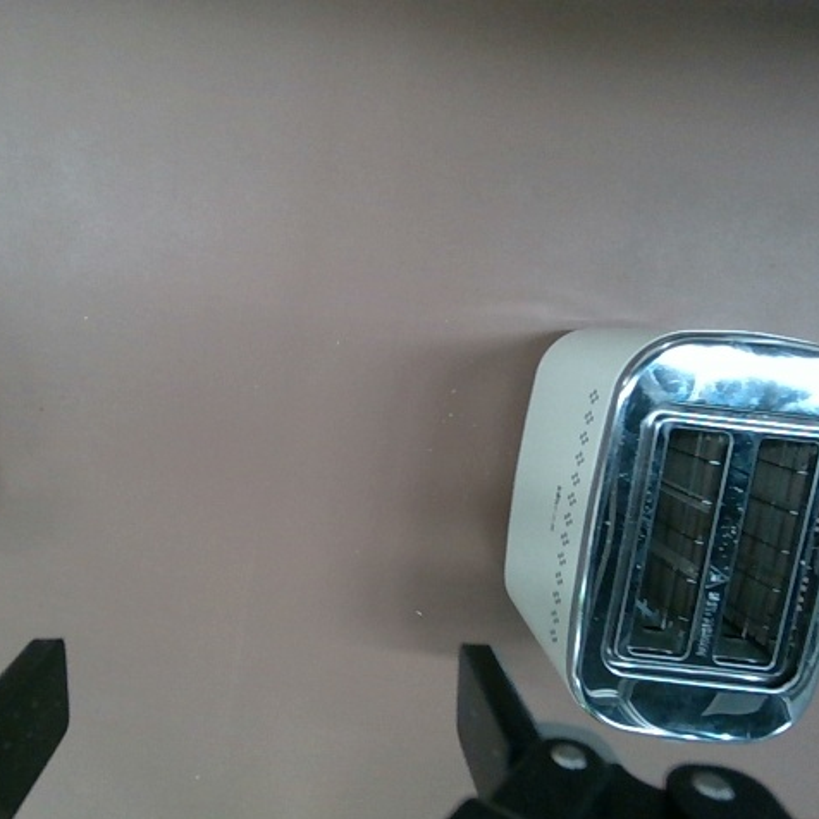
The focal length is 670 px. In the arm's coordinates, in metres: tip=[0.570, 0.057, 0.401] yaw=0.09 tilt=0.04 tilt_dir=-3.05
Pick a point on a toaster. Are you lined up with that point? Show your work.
Toaster: at (680, 532)
Where the gripper would land: (313, 430)
Error right in the picture ≈ 0.236 m
Error up in the picture ≈ -0.046 m
Picture right, in the arm's axes = (cos(yaw), sin(yaw)) = (cos(0.09), sin(0.09)) = (0.996, 0.090)
Picture up, in the arm's axes = (-sin(yaw), cos(yaw)) = (-0.090, 0.996)
Move = error right · picture right + error up · picture up = 0.236 · (0.996, 0.090) + (-0.046) · (-0.090, 0.996) = (0.239, -0.025) m
New position = tip + move = (0.570, 0.057) + (0.239, -0.025) = (0.809, 0.032) m
Length of the move = √(0.239² + (-0.025)²) = 0.240 m
Lined up (within 0.02 m)? 0.240 ≥ 0.02, so no
